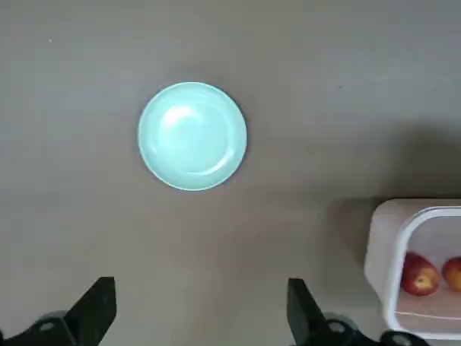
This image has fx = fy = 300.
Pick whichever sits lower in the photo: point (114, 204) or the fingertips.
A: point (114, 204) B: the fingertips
B
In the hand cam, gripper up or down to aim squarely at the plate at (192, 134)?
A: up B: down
A
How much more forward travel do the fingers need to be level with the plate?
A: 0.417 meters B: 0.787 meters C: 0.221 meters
A
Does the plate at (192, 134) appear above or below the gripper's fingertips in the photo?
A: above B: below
A
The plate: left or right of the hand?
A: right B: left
B
